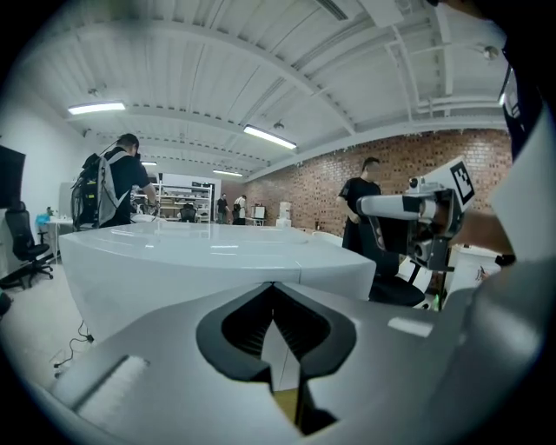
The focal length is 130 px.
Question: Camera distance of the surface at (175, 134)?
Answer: 257.4 cm

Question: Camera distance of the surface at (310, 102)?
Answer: 181.2 cm

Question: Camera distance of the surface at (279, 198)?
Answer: 431.7 cm

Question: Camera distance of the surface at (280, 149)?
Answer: 372.8 cm

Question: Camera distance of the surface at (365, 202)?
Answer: 16.2 cm

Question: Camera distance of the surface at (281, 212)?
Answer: 366.9 cm

